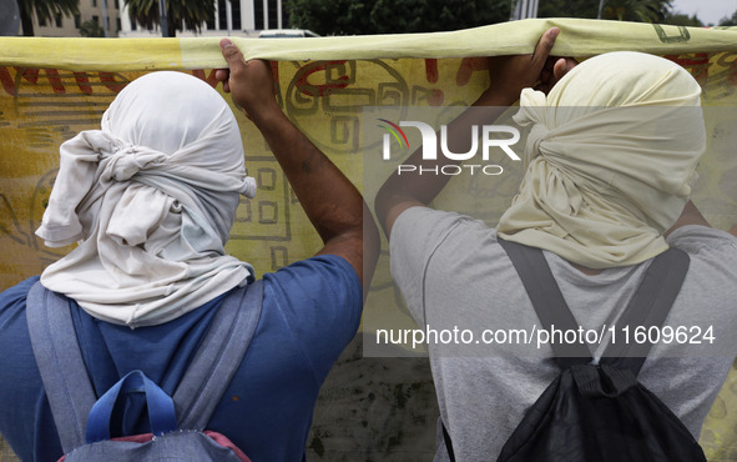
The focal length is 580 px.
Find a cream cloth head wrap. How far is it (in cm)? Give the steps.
Pixel: (149, 205)
Opposite edges: (111, 320), (188, 75)
Span in pixels = √((188 − 111)² + (320 − 75)²) = 257 px
Physical span ≈ 33.0 cm
Depth = focal length × physical span / span in pixels = 580 × 33.0 / 257 = 74.5 cm
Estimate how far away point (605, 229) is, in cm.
78.1
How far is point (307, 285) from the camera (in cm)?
80.1
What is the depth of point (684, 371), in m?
0.780
